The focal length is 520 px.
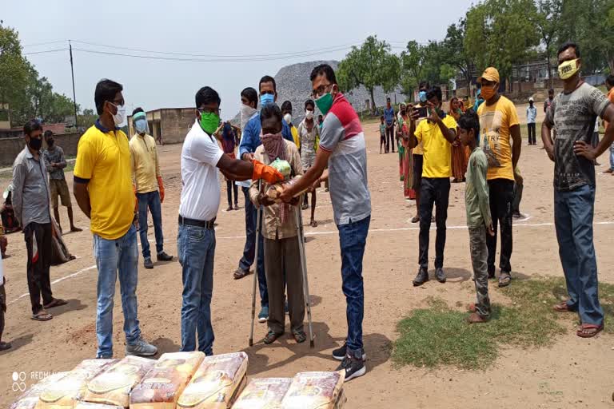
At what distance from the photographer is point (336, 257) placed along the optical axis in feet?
26.1

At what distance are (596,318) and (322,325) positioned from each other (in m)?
2.67

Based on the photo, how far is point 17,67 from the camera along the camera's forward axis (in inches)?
2219

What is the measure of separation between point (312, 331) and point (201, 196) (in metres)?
2.02

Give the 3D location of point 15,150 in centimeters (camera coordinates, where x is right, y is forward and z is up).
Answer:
(-2251, 4000, 417)

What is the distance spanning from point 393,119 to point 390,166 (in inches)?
222

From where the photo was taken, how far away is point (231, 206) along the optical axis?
13500 millimetres

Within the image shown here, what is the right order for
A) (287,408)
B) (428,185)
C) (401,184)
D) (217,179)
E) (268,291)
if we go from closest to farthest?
(287,408) → (217,179) → (268,291) → (428,185) → (401,184)

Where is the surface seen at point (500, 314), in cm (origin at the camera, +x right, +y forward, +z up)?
(201, 537, -114)

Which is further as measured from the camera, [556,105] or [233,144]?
[233,144]

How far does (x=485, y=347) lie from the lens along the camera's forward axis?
4.70 metres

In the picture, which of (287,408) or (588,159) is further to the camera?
(588,159)

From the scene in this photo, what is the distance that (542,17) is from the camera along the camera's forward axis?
6488cm

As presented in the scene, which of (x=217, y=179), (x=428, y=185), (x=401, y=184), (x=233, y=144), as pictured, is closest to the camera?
(x=217, y=179)

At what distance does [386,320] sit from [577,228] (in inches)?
82.9

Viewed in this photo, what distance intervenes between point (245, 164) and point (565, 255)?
3.40 meters

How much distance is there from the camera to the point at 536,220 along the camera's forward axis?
9.02 metres

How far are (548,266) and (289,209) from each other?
12.2 feet

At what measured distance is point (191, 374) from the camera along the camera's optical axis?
9.40 ft

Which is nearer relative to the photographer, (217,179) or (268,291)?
(217,179)

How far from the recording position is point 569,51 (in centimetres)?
507

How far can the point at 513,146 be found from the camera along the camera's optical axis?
6.14 m

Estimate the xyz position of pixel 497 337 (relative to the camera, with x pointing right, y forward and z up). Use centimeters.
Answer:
(180, 490, -126)
